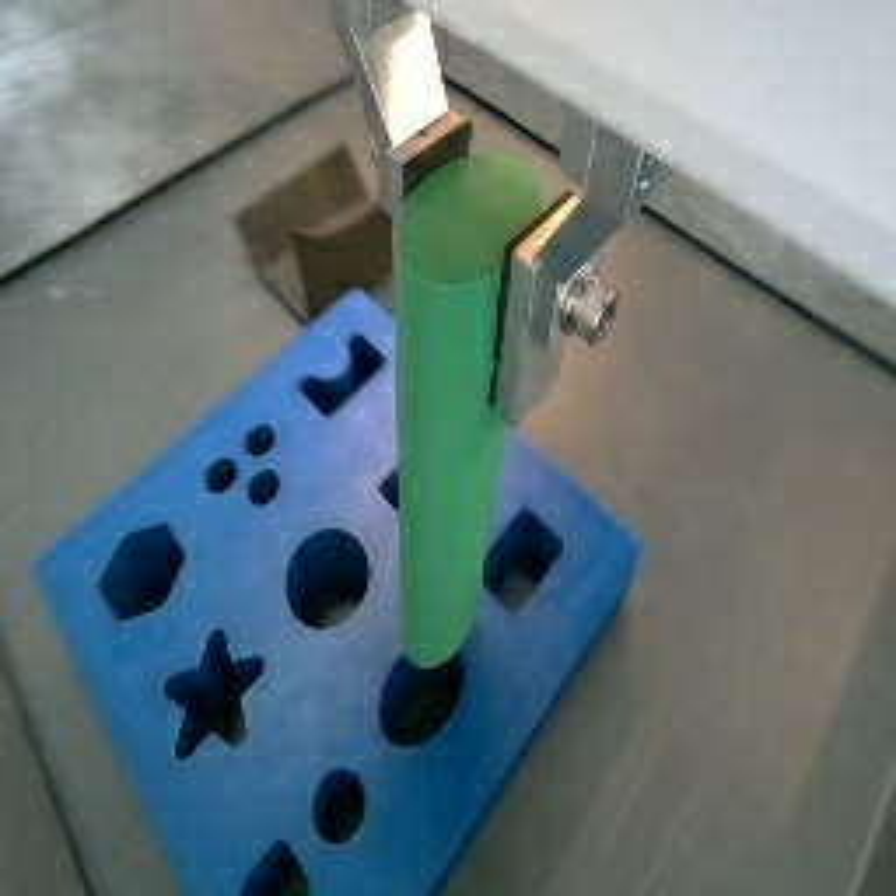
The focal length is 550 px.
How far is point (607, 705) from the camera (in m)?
0.30
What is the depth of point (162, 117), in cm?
52.1
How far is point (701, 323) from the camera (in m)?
0.43
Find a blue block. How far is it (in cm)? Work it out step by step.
Location: (229, 621)
Opposite edges: (154, 462), (493, 801)
Apparent size = √((493 − 154)² + (801 − 462)²) = 479 px
Real size ≈ 23.0 cm
Distance = focal length × real size ÷ apparent size = 550 × 23.0 ÷ 479 = 26.4 cm
